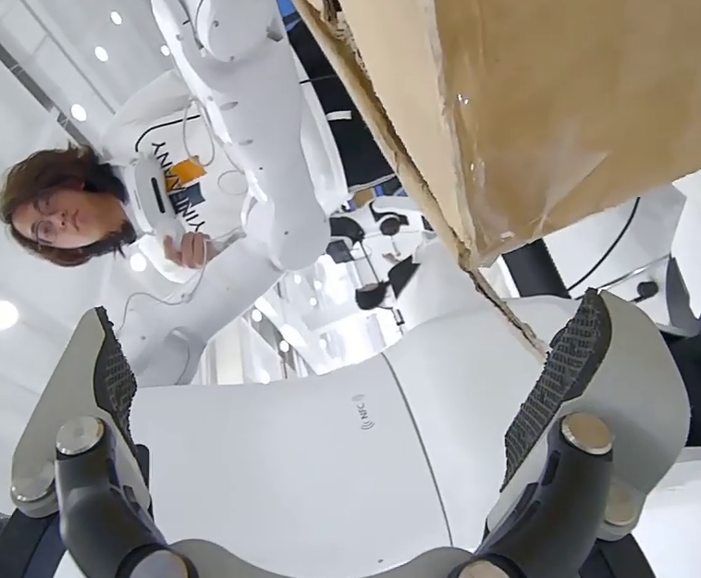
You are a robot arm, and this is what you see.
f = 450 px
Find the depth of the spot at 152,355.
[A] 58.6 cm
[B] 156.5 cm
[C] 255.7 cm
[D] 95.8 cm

A

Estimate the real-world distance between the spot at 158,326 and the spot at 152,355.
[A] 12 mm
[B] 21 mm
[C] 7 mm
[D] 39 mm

D

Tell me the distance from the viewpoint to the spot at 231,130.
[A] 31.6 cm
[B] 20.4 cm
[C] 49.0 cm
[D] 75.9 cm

C

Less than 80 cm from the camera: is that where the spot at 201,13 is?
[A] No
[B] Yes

B

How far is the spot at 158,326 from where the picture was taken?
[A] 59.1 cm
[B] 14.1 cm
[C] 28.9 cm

A

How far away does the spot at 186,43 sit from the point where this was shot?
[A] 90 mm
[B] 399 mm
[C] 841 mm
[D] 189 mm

B

